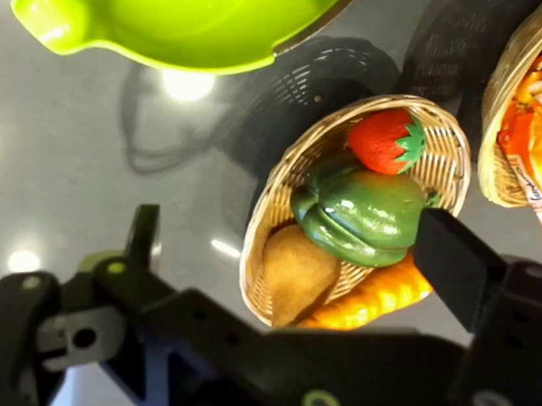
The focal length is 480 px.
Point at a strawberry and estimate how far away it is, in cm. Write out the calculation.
Pixel: (382, 141)
Edges: (363, 165), (412, 116)
Size in the image = √((412 - 363)² + (165 - 116)²) = 69 px
Physical size ≈ 4.5 cm
Depth = focal length · physical size / size in the image = 480 · 4.5 / 69 = 31.3 cm
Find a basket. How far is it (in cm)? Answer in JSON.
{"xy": [255, 226], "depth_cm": 35.5}
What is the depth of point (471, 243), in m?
0.131
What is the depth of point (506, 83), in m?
0.306
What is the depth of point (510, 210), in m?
0.456
